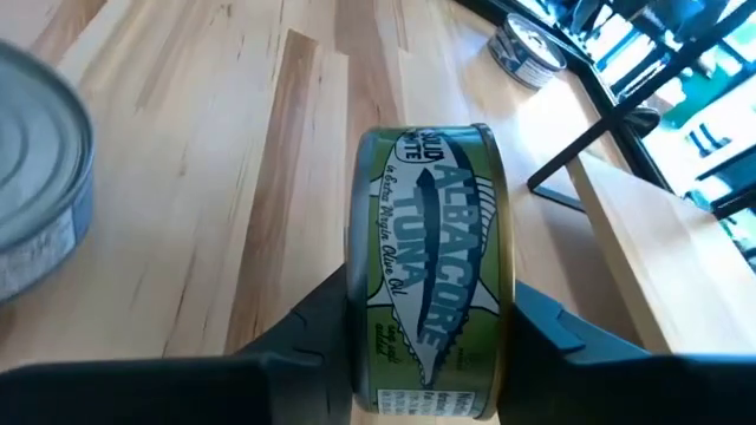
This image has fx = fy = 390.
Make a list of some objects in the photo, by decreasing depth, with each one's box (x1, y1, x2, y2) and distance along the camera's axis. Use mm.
silver tin can: [488, 14, 566, 90], 400 mm
light wooden board: [568, 155, 756, 354], 243 mm
light wooden board: [0, 0, 637, 368], 184 mm
silver tin can: [0, 42, 93, 301], 110 mm

